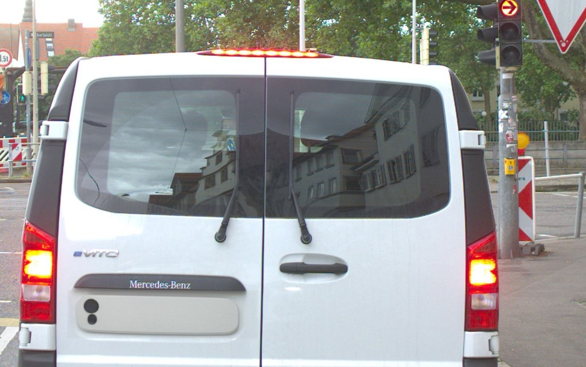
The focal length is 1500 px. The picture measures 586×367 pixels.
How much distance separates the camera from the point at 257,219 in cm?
546

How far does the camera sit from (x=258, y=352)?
5.46 meters

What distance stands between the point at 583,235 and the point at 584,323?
10.6m

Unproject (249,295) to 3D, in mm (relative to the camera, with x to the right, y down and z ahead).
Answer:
(-159, 402, 5438)

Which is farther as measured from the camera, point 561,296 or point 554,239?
point 554,239

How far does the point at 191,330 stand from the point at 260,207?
50 cm

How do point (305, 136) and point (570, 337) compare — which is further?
point (570, 337)

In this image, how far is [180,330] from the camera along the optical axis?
5.41 metres

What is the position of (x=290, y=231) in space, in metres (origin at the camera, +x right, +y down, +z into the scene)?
(-0.01, 0.17, 5.44)

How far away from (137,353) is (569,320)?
24.1ft

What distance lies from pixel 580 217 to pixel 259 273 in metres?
20.5

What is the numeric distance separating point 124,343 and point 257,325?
1.60 feet

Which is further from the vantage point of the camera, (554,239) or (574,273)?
(554,239)

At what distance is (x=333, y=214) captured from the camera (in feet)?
18.2

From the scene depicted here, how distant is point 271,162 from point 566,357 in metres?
5.22

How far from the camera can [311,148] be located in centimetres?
550

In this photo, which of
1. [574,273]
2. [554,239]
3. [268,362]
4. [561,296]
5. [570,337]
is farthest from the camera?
[554,239]

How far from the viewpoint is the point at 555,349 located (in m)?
10.5

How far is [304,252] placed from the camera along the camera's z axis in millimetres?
5428

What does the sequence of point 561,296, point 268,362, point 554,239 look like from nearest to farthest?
point 268,362
point 561,296
point 554,239

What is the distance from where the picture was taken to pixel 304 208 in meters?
5.42

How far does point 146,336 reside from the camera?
5394 millimetres

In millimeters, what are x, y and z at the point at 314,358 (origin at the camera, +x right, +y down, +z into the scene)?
(77, 626, 5438)
